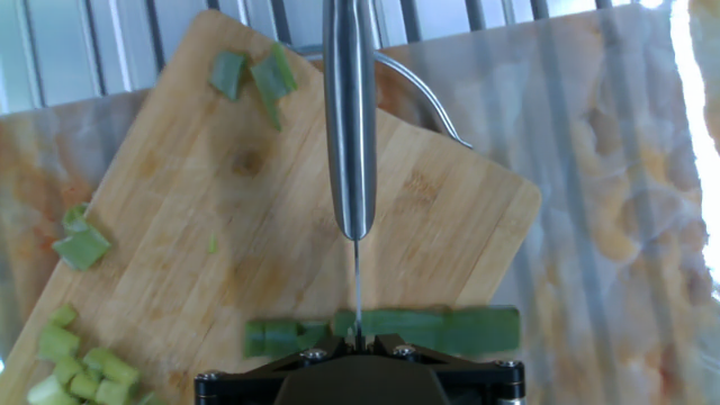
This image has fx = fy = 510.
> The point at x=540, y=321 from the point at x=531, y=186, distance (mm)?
About 85 millimetres.
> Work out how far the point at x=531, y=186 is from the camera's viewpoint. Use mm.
About 302 millimetres.
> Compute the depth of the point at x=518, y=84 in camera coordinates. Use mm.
About 317 millimetres.
